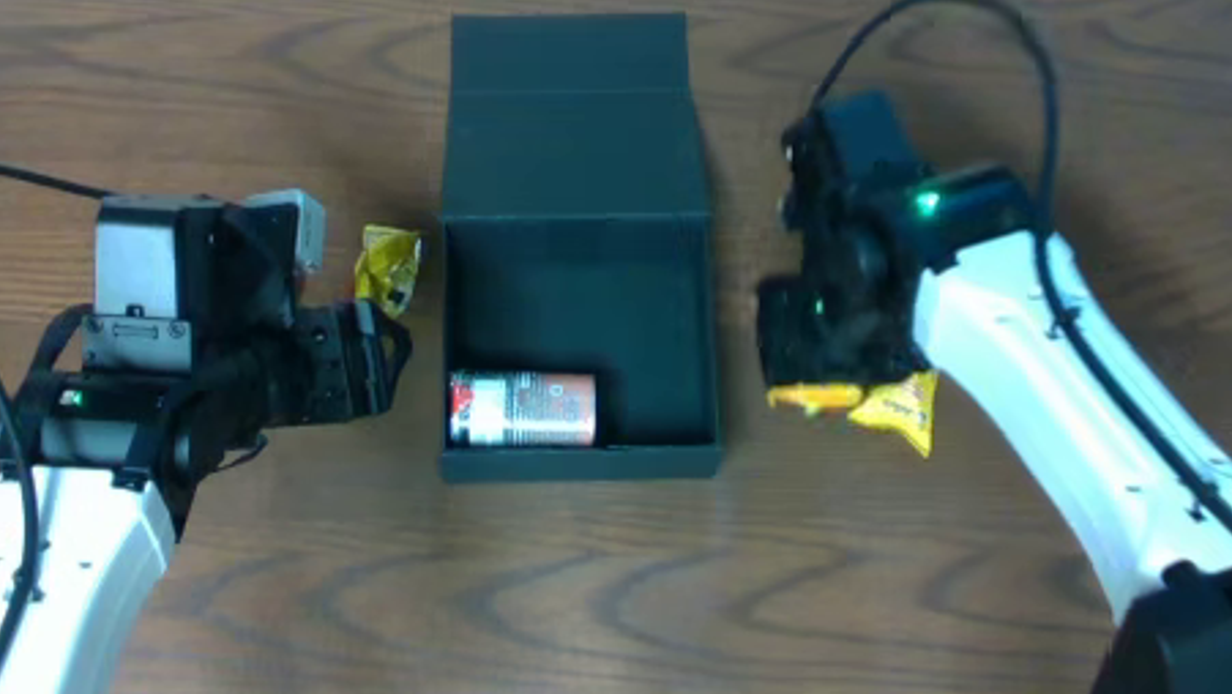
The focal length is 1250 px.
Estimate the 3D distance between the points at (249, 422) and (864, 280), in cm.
31.9
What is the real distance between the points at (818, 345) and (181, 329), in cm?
35.5
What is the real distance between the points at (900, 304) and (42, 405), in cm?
38.3
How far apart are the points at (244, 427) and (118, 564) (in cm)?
16.4
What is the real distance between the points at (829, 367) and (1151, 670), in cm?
33.2
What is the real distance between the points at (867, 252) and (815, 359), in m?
0.170
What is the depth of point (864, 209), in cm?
58.6
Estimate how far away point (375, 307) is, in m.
0.698
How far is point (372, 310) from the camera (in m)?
0.696
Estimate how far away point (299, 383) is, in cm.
67.7
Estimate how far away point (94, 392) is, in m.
0.533
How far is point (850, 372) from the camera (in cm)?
74.1
